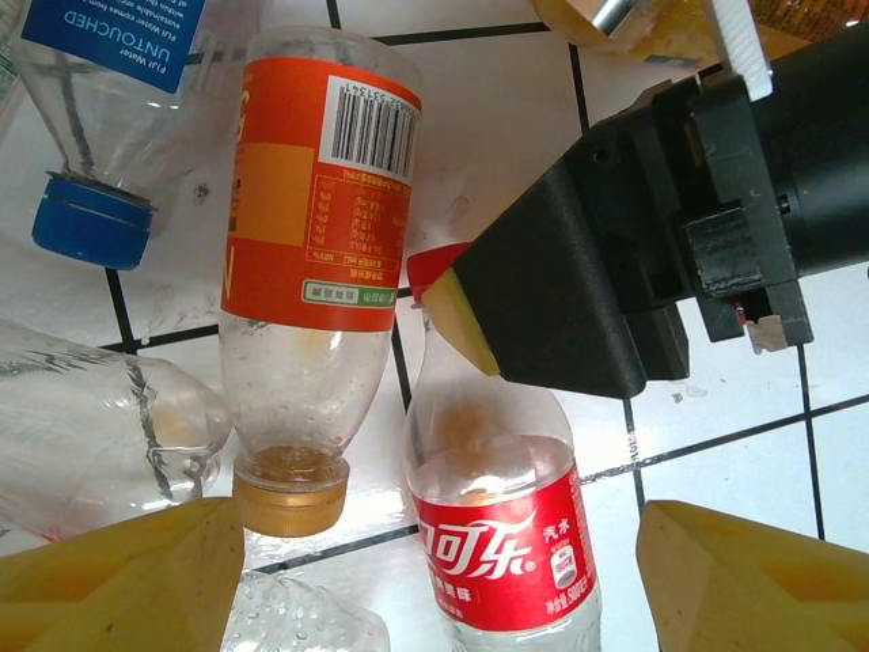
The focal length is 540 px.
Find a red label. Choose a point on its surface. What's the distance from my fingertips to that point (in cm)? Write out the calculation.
Where the fingertips would meet: at (440, 524), depth ≈ 9.4 cm
Red label: at (509, 557), depth ≈ 17.3 cm
Forward = object depth - fingertip depth = 17.3 - 9.4 = 7.9 cm
Right of the fingertips ≈ 2.4 cm
Down from the fingertips ≈ 4.0 cm
Straight-line distance = √(forward² + right² + down²) = √(7.9² + 2.4² + 4.0²) = 9.2 cm
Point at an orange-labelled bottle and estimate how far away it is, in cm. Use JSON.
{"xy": [319, 205], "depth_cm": 15.4}
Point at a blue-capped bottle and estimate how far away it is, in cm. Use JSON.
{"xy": [95, 219], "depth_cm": 15.9}
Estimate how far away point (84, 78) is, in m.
0.144
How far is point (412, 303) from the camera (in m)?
0.223
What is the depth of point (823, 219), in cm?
12.3
